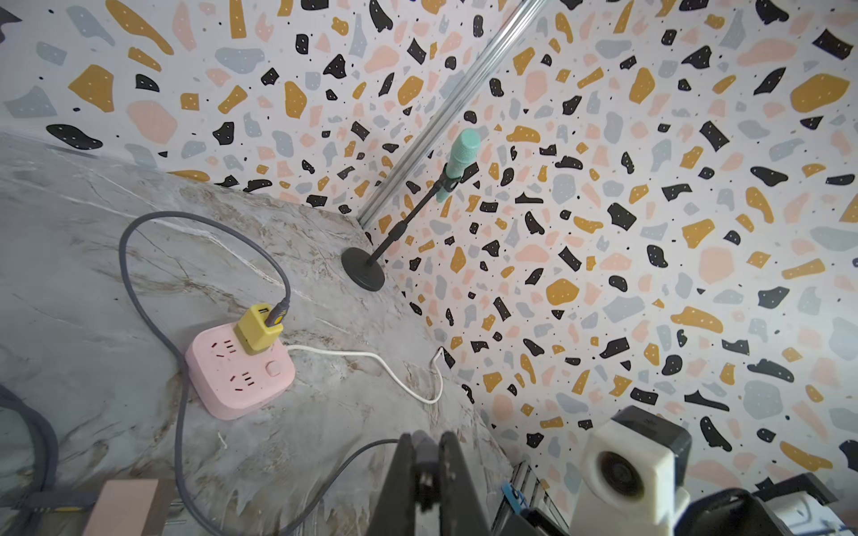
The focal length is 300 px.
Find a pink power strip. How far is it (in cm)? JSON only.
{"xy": [237, 380], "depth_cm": 32.8}
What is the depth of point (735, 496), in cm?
16.9
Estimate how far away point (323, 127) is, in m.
0.602
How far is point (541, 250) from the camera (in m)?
0.674
